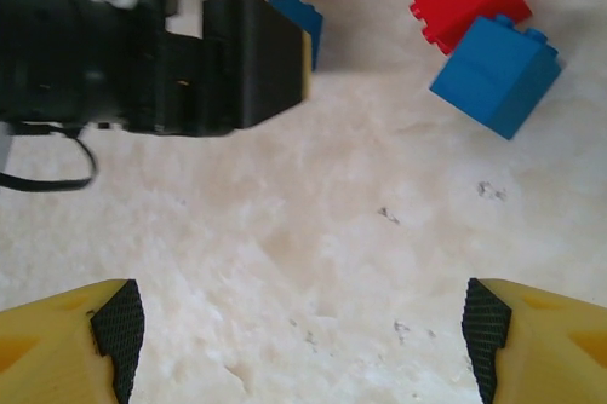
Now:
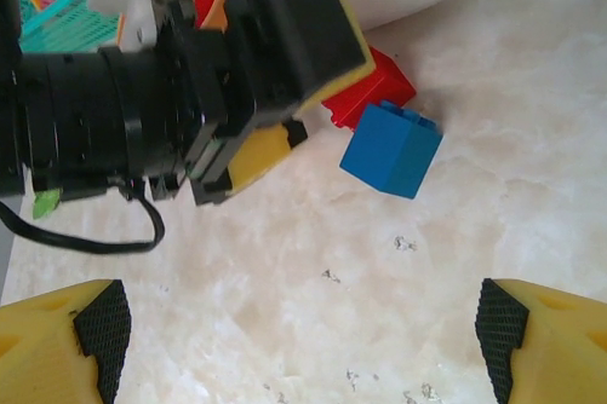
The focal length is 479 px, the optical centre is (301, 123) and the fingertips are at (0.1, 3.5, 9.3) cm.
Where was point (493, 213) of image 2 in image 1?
out of view
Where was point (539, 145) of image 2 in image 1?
out of view
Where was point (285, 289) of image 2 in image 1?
[327, 222]
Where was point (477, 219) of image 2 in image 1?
[597, 174]
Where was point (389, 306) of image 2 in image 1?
[459, 259]
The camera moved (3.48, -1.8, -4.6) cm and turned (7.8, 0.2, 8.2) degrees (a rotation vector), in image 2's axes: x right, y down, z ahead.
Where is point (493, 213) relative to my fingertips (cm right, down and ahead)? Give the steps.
Match in image 1: out of view, so can't triangulate
Depth ≈ 22.6 cm
Right of the camera = (x − centre x) × depth / focal length = (493 − 301) × 22.6 / 479 = 9.1 cm
Down from the camera = (y − centre y) × depth / focal length = (213 − 123) × 22.6 / 479 = 4.2 cm
Offset = (right, down, depth) − fingertips = (9.1, 4.2, 22.6) − (0.1, 3.5, 9.3) = (9.0, 0.7, 13.3) cm
Between the fingers? no
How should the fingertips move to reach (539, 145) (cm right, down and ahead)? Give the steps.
Match in image 1: out of view, so can't triangulate
Depth ≈ 21.9 cm
Right of the camera = (x − centre x) × depth / focal length = (539 − 301) × 21.9 / 479 = 10.9 cm
Down from the camera = (y − centre y) × depth / focal length = (145 − 123) × 21.9 / 479 = 1.0 cm
Offset = (right, down, depth) − fingertips = (10.9, 1.0, 21.9) − (0.1, 3.5, 9.3) = (10.8, -2.5, 12.6) cm
Between the fingers? no
